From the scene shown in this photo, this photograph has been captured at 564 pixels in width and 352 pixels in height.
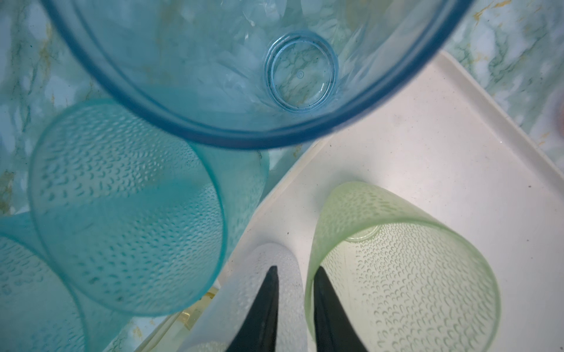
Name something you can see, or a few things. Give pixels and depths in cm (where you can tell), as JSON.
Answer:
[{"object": "tray", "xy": [427, 152], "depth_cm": 16.2}, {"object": "whitish glass", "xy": [286, 253]}, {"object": "green glass", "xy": [397, 274]}]

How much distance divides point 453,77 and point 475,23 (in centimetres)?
4.2

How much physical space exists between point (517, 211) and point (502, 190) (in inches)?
0.85

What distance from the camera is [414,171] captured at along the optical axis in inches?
6.53

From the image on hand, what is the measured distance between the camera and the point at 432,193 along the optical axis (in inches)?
6.59

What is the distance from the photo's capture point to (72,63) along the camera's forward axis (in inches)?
7.24

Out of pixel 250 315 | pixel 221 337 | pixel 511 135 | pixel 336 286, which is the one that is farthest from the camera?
pixel 511 135

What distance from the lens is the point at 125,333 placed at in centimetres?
23.3

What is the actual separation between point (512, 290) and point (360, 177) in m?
0.17

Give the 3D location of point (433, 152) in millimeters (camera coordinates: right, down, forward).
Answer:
(114, -8, 162)

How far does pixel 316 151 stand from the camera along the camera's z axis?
0.559ft

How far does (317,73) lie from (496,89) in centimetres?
14.0

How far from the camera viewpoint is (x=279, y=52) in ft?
0.54

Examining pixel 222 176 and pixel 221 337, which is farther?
pixel 221 337

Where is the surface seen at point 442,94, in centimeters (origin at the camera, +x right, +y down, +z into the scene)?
(11.5, -5.0, 15.4)

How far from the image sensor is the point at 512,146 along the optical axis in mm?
154

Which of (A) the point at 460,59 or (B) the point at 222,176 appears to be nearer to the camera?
(B) the point at 222,176

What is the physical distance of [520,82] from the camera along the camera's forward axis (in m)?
0.15
